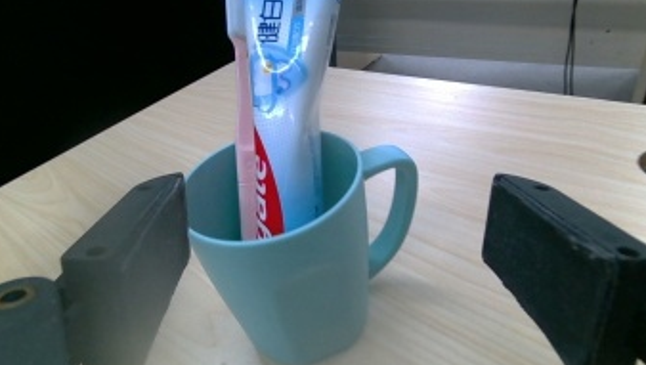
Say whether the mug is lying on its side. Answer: No, the mug is standing upright on the table.
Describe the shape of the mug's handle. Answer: The handle is a curved loop, roughly like the letter D.
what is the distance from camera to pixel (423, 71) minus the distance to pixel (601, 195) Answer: 1.226 meters
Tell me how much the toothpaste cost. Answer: I can't tell what the toothpaste cost from this photo.
